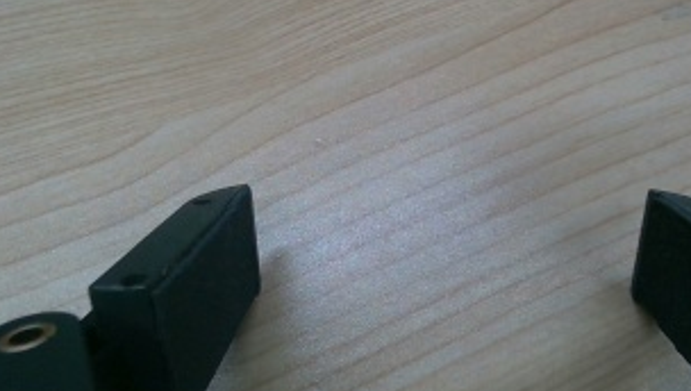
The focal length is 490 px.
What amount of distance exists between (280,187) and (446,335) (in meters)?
0.05

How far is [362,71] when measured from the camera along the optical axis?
0.13m

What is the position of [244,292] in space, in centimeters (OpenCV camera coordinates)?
(-1.8, 1.7, 9.1)

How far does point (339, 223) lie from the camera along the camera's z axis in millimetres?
109

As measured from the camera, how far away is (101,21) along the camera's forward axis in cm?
14.4

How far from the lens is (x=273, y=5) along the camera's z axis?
143 millimetres

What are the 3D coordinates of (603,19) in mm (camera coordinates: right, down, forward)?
(73, -50, 131)

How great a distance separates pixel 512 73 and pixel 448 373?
0.253 ft

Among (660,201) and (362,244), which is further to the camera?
(362,244)

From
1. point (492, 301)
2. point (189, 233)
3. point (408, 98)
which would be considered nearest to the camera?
point (189, 233)

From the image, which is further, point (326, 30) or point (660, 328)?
point (326, 30)

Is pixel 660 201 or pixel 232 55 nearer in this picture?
pixel 660 201

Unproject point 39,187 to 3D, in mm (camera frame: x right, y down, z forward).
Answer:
(-70, -2, 120)

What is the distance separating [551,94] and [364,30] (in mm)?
53

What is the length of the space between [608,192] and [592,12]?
59mm

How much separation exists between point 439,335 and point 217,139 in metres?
0.07

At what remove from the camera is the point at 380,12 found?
0.14 meters

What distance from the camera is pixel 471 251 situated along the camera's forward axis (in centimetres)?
10.3

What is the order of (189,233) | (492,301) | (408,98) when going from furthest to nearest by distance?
(408,98)
(492,301)
(189,233)

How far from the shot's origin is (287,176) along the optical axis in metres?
0.12

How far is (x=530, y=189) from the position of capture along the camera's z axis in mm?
109

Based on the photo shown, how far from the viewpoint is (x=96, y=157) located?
0.12m

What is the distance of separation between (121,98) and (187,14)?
0.105 ft
